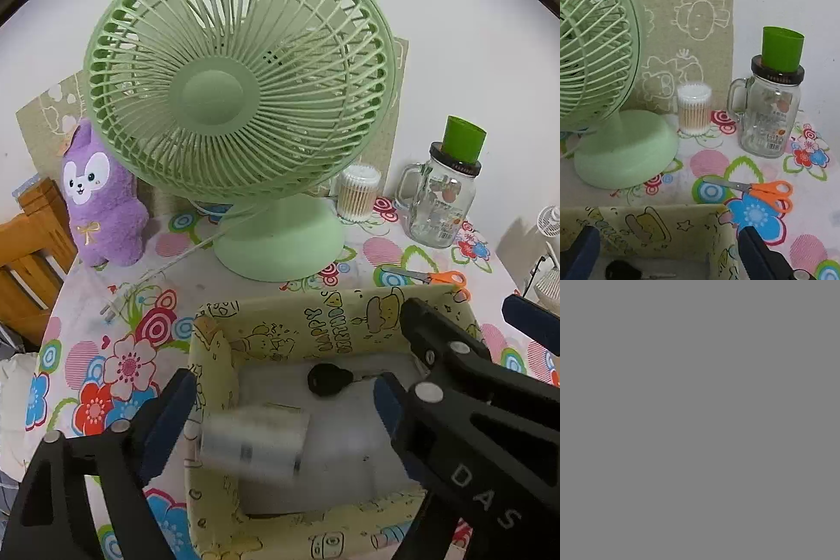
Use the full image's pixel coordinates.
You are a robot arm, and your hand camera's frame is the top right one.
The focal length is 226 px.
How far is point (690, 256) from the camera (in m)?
0.219
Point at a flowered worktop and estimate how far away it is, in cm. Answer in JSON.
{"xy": [809, 249], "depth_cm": 22.1}
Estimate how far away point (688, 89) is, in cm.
33.8
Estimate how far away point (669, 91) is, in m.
0.400
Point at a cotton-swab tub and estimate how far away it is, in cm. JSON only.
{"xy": [694, 108], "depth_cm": 33.5}
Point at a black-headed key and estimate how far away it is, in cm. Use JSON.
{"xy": [629, 273], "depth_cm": 21.8}
